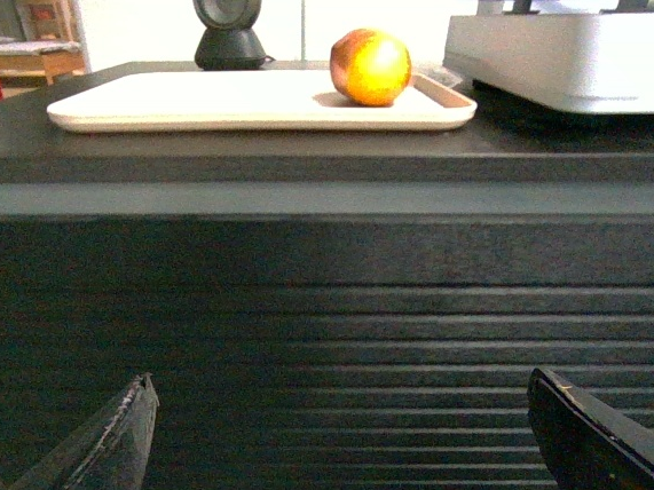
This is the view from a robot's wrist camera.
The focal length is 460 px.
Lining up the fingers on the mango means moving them 1.9 inches to the right and 1.4 inches up.
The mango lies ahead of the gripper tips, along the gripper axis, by 12.4 inches.
